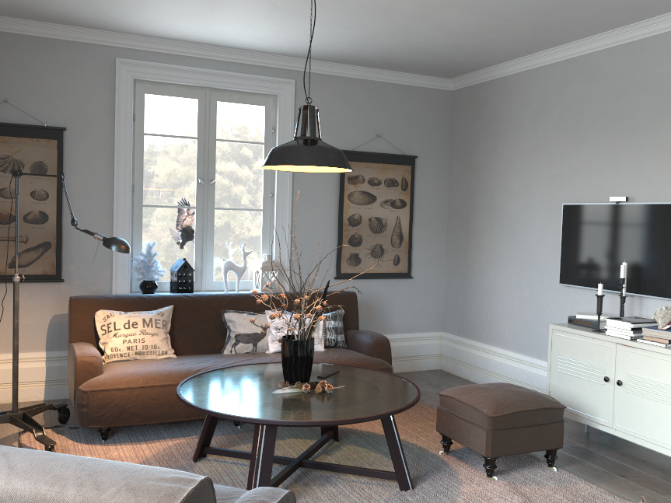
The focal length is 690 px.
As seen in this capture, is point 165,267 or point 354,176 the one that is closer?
point 165,267

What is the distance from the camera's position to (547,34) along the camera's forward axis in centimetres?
478

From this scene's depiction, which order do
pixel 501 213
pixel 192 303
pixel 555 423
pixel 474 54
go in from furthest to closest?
1. pixel 501 213
2. pixel 474 54
3. pixel 192 303
4. pixel 555 423

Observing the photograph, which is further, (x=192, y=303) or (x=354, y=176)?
(x=354, y=176)

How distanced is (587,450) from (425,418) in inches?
43.6

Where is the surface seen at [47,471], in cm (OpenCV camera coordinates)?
(-68, 52, 164)

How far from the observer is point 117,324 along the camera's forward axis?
15.1 feet

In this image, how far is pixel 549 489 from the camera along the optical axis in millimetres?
3593

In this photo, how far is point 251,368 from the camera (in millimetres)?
4161

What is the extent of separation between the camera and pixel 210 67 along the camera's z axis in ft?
18.2

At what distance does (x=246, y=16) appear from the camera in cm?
464

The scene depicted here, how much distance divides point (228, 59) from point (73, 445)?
10.3 feet

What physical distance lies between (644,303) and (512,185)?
161 cm

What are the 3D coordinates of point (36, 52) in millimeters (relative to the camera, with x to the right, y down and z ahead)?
(-2150, -1435, 5031)

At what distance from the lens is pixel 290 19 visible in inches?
183

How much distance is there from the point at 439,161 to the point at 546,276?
1.71 m

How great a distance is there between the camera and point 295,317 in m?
3.63

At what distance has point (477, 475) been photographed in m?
3.78

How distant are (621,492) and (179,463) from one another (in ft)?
7.88

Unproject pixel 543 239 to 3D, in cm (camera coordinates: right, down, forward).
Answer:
(162, -10, 533)

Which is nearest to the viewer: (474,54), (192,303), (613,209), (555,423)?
(555,423)

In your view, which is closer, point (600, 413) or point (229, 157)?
point (600, 413)

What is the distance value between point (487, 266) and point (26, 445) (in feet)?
12.5
